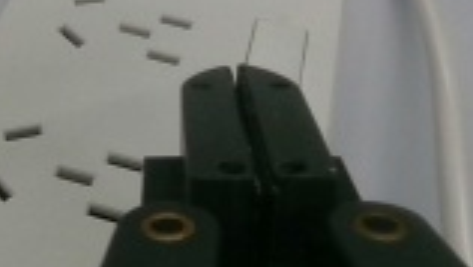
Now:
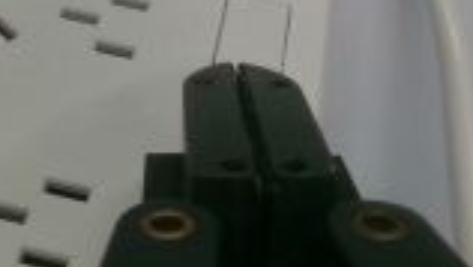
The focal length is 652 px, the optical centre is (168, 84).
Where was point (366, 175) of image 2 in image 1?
[367, 178]
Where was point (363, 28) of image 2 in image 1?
[368, 57]
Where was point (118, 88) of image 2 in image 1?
[166, 87]
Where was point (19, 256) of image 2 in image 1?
[87, 210]
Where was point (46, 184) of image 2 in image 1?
[108, 156]
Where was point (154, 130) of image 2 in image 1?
hidden
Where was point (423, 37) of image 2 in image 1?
[420, 67]
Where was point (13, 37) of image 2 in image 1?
[81, 44]
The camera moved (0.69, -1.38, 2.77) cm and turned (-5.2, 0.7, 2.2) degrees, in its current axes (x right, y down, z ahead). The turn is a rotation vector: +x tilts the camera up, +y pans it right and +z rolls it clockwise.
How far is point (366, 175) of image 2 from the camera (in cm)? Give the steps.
Same point in image 1: (367, 178)
Lens distortion: small
With the camera's turn undone = (367, 178) rotated by (5.2, -0.7, -2.2) degrees = (359, 111)
Shift in y = 111 − 175 = -64 px
Pixels from centre = 111 − 84 = 27 px
Depth = (focal length × move down − pixels from centre × move ahead) / shift = (652 × (-1.38) − 27 × 2.77) / (-64) = (-899.76 − 74.79) / (-64) = -974.55 / (-64) = 15.2 cm
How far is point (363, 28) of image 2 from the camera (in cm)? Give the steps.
Same point in image 1: (368, 57)
Lens distortion: small
With the camera's turn undone = (368, 57) rotated by (5.2, -0.7, -2.2) degrees = (359, -10)
Shift in y = -10 − 28 = -38 px
Pixels from centre = -10 − 84 = -94 px
Depth = (focal length × move down − pixels from centre × move ahead) / shift = (652 × (-1.38) − (-94) × 2.77) / (-38) = (-899.76 − (-260.38)) / (-38) = -639.38 / (-38) = 16.8 cm
